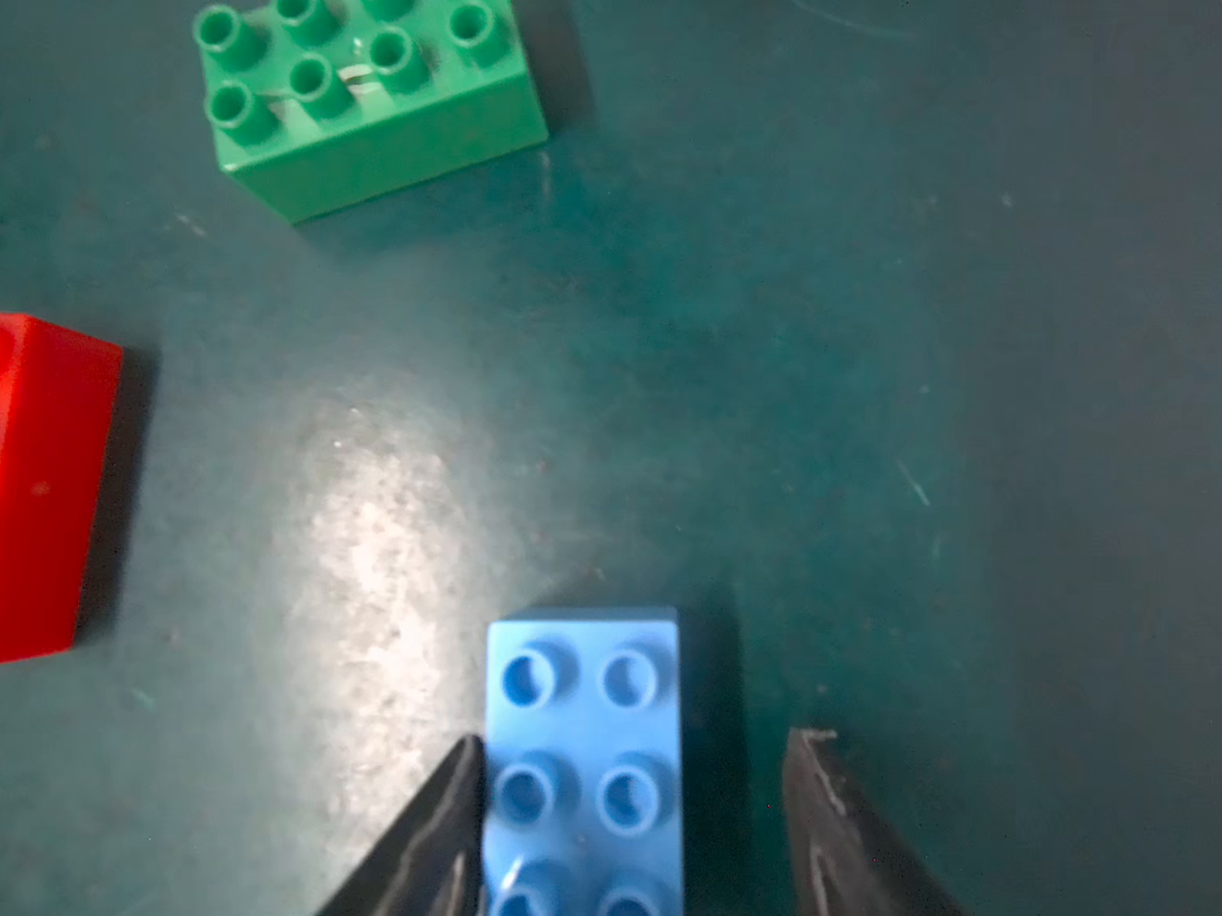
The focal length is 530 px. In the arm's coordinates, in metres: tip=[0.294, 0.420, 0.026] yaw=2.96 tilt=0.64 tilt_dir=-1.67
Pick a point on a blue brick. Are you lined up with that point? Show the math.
Blue brick: pixel (582, 669)
Going straight down, the gripper lands at: (619, 772)
Error right in the picture ≈ -0.006 m
Error up in the picture ≈ 0.017 m
Picture right, in the arm's axes = (cos(yaw), sin(yaw)) = (cos(2.96), sin(2.96)) = (-0.984, 0.181)
Picture up, in the arm's axes = (-sin(yaw), cos(yaw)) = (-0.181, -0.984)
Move = error right * picture right + error up * picture up = -0.006 * (-0.984, 0.181) + 0.017 * (-0.181, -0.984) = (0.003, -0.018) m
New position = tip + move = (0.294, 0.420) + (0.003, -0.018) = (0.297, 0.402) m
Length of the move = sqrt(0.003^2 + (-0.018)^2) = 0.018 m
Lined up (within 0.02 m)? 0.018 < 0.02, so yes
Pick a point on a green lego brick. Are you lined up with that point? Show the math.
Green lego brick: pixel (361, 96)
Going straight down, the gripper lands at: (619, 772)
Error right in the picture ≈ -0.054 m
Error up in the picture ≈ 0.120 m
Picture right, in the arm's axes = (cos(yaw), sin(yaw)) = (cos(2.96), sin(2.96)) = (-0.984, 0.181)
Picture up, in the arm's axes = (-sin(yaw), cos(yaw)) = (-0.181, -0.984)
Move = error right * picture right + error up * picture up = -0.054 * (-0.984, 0.181) + 0.120 * (-0.181, -0.984) = (0.031, -0.128) m
New position = tip + move = (0.294, 0.420) + (0.031, -0.128) = (0.325, 0.292) m
Length of the move = sqrt(0.031^2 + (-0.128)^2) = 0.132 m
Lined up (within 0.02 m)? 0.132 >= 0.02, so no
